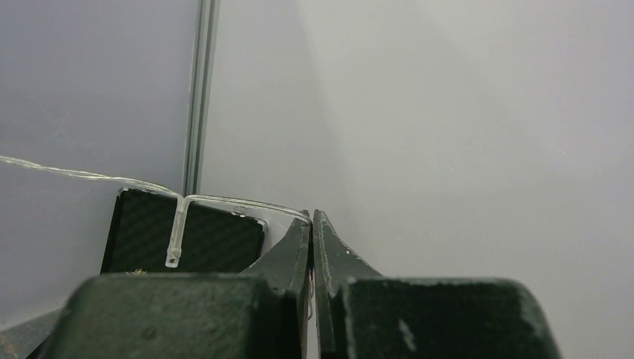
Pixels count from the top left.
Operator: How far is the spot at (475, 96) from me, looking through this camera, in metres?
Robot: About 0.371 m.
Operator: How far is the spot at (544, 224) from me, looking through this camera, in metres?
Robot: About 0.347 m.
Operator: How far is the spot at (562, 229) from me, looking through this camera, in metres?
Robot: About 0.337 m.
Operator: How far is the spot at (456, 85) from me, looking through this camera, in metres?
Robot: About 0.383 m.
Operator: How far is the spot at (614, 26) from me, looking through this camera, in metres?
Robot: About 0.288 m.
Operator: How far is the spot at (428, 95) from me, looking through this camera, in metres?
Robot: About 0.407 m.
